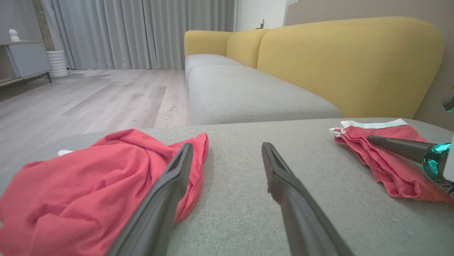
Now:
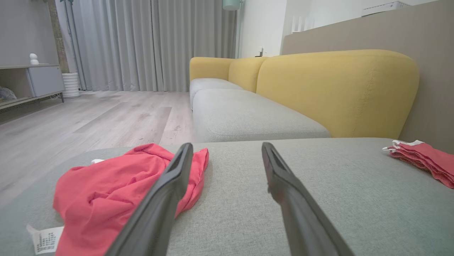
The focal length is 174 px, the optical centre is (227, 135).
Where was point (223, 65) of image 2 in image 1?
[220, 39]
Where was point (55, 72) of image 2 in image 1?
[39, 50]
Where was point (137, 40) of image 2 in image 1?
[126, 12]
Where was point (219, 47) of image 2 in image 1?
[216, 19]
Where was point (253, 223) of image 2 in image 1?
[272, 238]
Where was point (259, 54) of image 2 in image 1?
[260, 26]
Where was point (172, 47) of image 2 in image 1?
[164, 20]
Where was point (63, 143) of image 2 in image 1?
[51, 126]
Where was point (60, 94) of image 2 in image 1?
[47, 73]
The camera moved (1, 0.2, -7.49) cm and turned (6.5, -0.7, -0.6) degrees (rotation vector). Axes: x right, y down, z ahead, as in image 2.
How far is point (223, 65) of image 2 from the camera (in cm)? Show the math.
Same point in image 1: (220, 39)
Lens distortion: small
With the camera's turn undone = (220, 39) rotated by (-6.5, 0.7, 0.6) degrees = (223, 63)
Disparity in y = 63 - 65 = -2 px, too small to triangulate
Depth ~ 270.0 cm
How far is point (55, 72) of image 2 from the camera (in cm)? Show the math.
Same point in image 1: (39, 50)
Lens distortion: too large to triangulate
Depth ~ 206.7 cm
